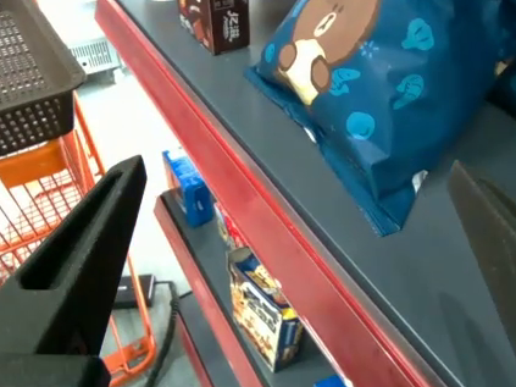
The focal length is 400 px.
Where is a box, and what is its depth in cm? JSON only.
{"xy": [264, 313], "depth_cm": 52.5}
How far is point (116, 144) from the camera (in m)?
1.53
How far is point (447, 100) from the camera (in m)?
0.26
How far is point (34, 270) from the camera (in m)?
0.08
